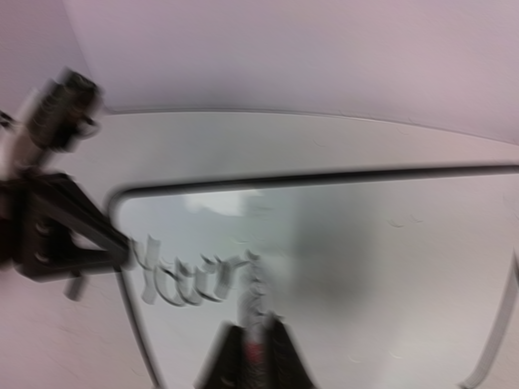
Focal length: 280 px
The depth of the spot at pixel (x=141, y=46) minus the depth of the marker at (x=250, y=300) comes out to 491 millimeters.
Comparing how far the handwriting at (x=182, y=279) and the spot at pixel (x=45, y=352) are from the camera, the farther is the spot at pixel (x=45, y=352).
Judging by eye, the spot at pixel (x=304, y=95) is 580 millimeters from the camera.
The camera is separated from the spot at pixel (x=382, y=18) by 398 millimeters.
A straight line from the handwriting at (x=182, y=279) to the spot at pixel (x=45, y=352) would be 306 millimeters long.
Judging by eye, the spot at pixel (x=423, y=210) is 139 millimeters from the camera.
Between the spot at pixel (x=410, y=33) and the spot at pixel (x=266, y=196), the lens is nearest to the spot at pixel (x=266, y=196).
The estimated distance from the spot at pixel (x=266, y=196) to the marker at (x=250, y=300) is 59 millimeters.
